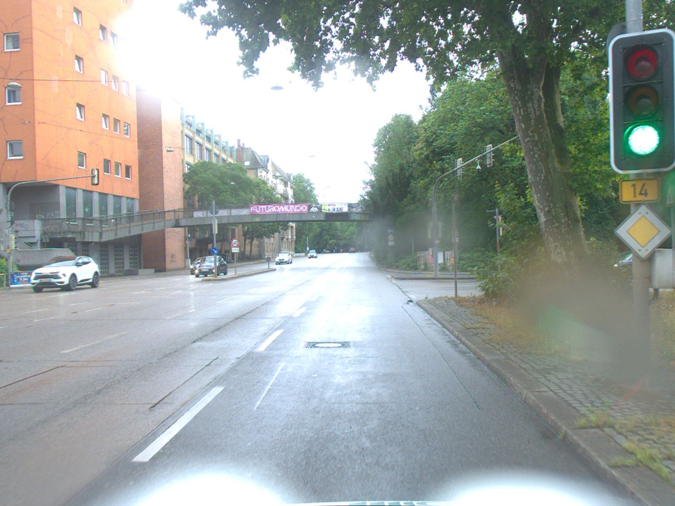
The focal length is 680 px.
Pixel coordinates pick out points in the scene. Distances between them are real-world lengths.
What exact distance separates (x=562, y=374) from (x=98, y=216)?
2340 inches

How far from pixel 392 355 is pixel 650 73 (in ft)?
17.5

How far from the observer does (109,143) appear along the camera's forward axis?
64.2m

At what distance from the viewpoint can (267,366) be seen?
9.61 m

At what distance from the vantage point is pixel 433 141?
182 ft

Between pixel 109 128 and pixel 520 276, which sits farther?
pixel 109 128

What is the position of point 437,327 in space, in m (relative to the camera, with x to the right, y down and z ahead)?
(2.02, 1.44, 13.75)

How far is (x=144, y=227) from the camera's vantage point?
6305 cm

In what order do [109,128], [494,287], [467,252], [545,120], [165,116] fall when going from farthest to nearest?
[165,116] > [109,128] > [467,252] > [545,120] > [494,287]

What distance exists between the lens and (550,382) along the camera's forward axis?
7.34 metres

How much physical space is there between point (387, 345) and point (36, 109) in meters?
49.5

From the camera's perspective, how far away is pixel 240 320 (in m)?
16.5

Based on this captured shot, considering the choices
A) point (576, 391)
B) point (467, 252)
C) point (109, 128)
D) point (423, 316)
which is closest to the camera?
point (576, 391)

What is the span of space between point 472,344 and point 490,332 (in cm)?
96

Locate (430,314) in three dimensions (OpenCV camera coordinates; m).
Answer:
(2.33, 1.46, 16.97)

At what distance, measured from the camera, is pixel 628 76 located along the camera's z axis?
6727 millimetres

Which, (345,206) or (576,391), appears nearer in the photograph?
(576,391)

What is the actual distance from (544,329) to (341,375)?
419cm

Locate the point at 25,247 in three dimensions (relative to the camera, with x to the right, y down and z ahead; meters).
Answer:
(-23.32, -0.41, 52.18)

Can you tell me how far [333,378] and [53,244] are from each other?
170ft

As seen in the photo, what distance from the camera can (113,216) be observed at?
63.2 meters

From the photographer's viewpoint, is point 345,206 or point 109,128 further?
point 345,206

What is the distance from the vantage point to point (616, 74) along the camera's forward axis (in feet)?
22.7
